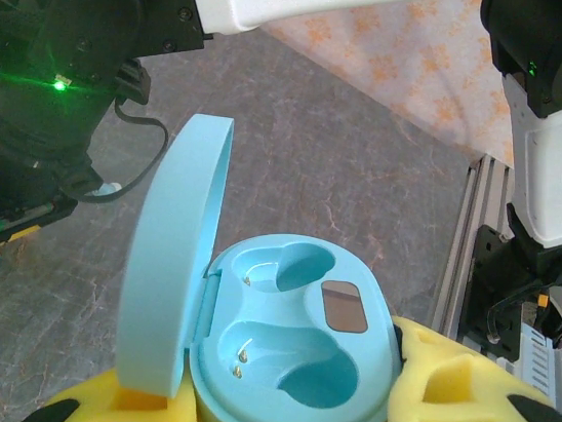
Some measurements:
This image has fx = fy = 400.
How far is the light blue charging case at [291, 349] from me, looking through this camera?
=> Close to 3.1 in.
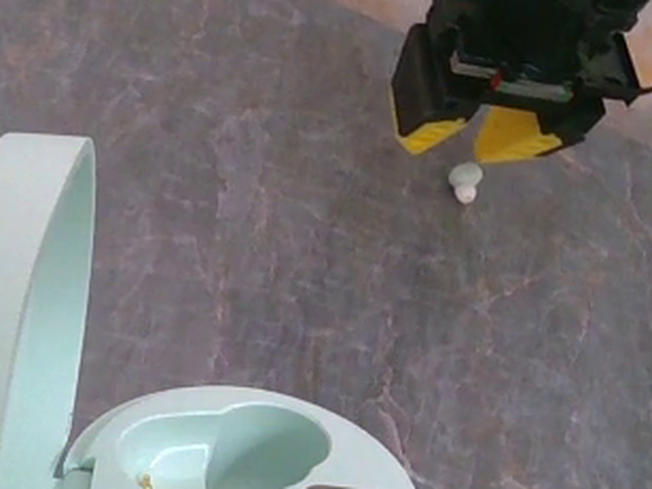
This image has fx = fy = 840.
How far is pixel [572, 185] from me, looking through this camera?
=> Close to 22.1 in.
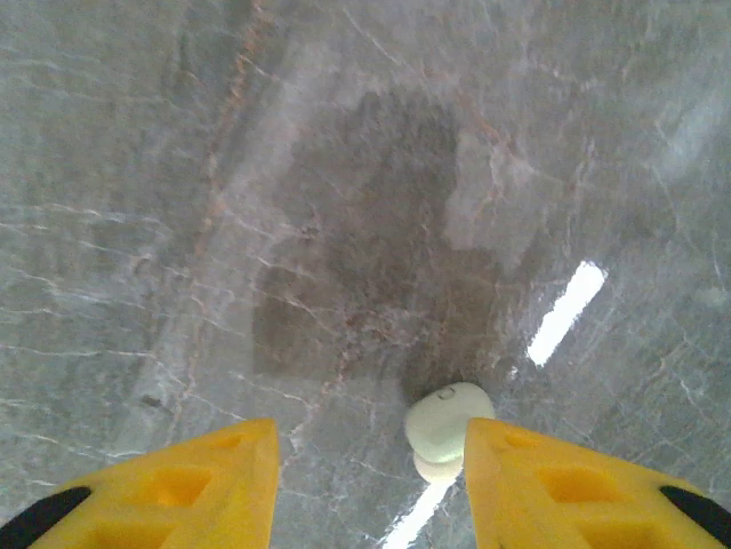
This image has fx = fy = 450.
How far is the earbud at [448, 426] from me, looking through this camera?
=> Close to 4.0 in.
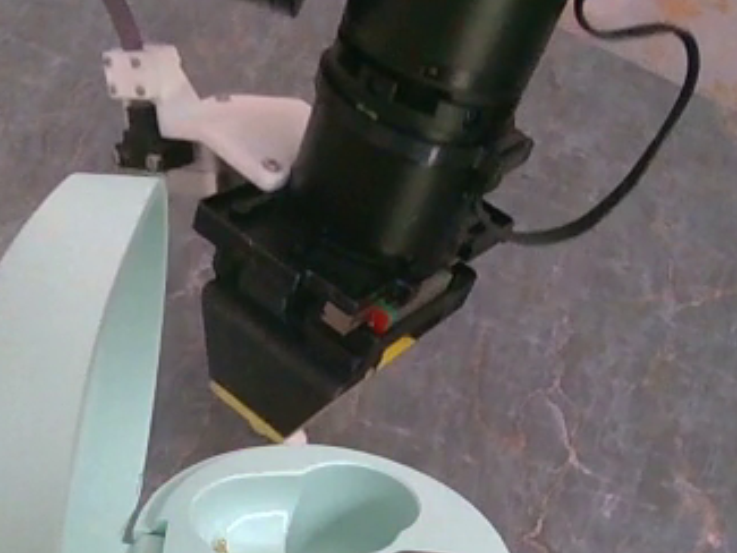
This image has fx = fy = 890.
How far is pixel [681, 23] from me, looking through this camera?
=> Close to 26.2 in.
